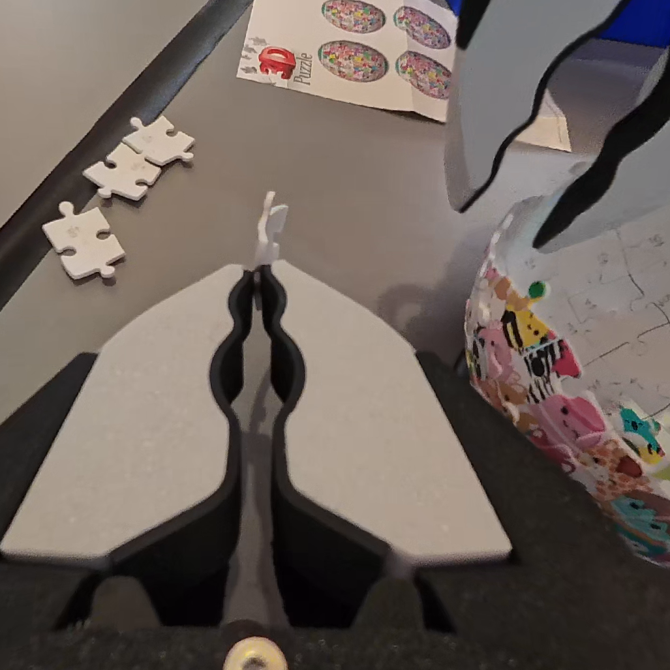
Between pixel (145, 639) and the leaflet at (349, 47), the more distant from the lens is the leaflet at (349, 47).
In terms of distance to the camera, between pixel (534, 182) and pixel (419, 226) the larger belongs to pixel (534, 182).
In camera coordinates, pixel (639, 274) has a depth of 14.0 centimetres.
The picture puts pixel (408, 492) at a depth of 7.4 centimetres.
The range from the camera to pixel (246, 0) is 33.9 centimetres.
